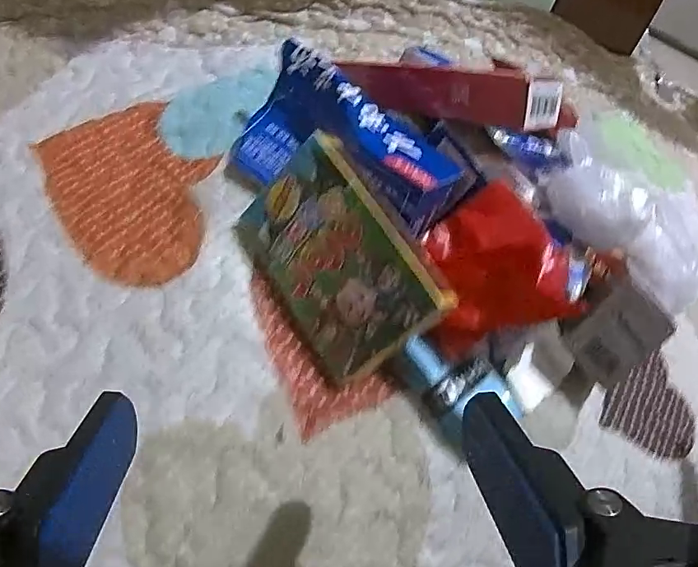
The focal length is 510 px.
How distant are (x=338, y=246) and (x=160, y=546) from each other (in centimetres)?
13.0

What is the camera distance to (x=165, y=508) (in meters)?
0.161

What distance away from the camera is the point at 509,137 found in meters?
0.241

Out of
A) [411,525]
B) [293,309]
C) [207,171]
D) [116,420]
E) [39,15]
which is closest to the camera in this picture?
[116,420]

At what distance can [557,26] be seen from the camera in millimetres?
360

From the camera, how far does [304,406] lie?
7.53 inches

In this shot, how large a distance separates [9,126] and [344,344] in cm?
22.1

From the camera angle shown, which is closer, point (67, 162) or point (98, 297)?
point (98, 297)

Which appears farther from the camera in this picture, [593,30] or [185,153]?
[593,30]

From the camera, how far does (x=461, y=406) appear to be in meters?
0.190

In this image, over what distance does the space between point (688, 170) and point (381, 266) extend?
1.124 ft

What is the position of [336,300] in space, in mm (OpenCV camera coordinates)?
(-5, 7, 192)

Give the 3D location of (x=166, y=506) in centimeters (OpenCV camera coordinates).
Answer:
(-6.4, 8.1, 16.1)

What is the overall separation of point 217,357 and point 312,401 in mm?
41

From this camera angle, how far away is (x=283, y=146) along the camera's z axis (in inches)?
9.05

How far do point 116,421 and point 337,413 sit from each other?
0.104m

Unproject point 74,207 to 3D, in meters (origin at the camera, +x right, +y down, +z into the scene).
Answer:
(-0.129, -0.035, 0.212)

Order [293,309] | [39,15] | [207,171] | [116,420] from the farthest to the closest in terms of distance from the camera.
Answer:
[39,15]
[207,171]
[293,309]
[116,420]

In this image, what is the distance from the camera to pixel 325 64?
8.49 inches

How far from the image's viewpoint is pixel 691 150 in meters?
0.378

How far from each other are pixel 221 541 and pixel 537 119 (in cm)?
20.7

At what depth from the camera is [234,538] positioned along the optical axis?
162mm
